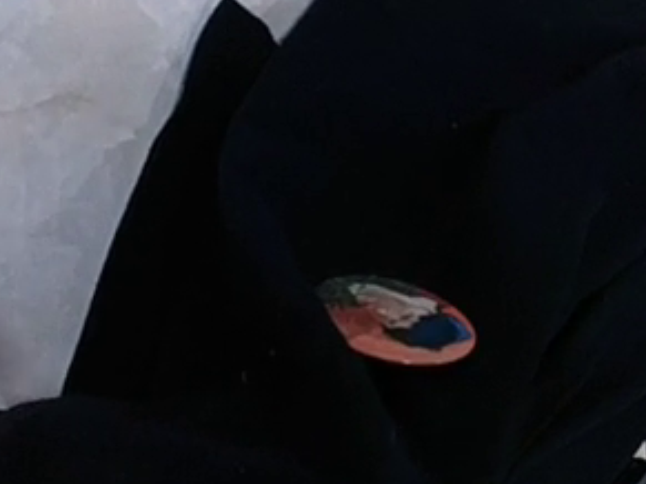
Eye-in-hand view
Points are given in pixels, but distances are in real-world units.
dist the spot at (52, 429) to the spot at (462, 38) - 9.5 in.
depth of the spot at (92, 52) - 9.8 in.
d(the spot at (596, 369), the spot at (16, 156)) - 10.4 in.
estimated depth of the spot at (147, 343) - 9.8 in.
the spot at (596, 369) vs the spot at (52, 429) farther - The spot at (596, 369).
the spot at (147, 343) / the spot at (92, 52) distance - 3.8 in.
lens-to-spot at (16, 156) distance - 9.3 in.
more distant of the spot at (462, 38) / the spot at (600, 27) - The spot at (600, 27).
